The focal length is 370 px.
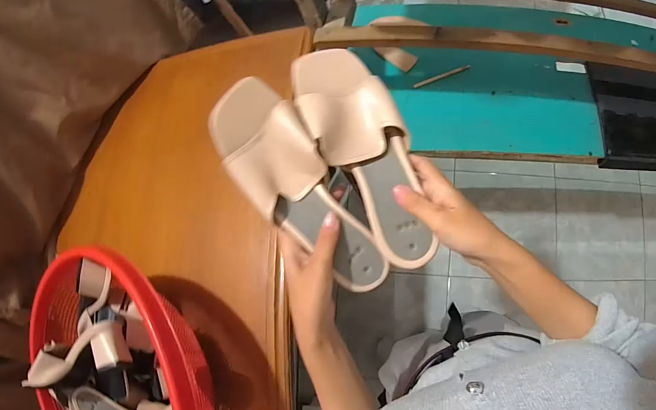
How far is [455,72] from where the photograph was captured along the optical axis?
776mm

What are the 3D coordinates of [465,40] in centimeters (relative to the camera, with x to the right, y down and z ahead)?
(22.6, -28.9, 55.7)

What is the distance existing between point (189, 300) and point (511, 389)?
2.002ft

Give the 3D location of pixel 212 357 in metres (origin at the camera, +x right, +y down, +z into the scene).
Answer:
(-0.226, 0.277, 0.618)

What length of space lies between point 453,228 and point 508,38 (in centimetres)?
44.8

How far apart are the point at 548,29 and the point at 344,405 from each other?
92.5cm

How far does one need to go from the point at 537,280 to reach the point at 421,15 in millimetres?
770

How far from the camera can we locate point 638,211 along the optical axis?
1028mm

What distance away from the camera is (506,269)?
29.0 centimetres

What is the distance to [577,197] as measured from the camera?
3.672ft

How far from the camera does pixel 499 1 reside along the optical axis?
1529 millimetres

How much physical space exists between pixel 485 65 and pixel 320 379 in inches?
29.59

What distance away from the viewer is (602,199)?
108.5 centimetres

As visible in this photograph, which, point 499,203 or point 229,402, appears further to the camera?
point 499,203

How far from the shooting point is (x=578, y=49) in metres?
0.497

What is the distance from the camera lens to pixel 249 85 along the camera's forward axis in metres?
0.331

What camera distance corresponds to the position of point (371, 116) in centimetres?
34.3

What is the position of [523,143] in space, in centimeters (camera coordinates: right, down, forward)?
(41.2, -13.4, 69.2)

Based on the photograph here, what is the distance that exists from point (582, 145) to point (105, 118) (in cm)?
120.3

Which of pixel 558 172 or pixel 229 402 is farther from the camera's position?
pixel 558 172
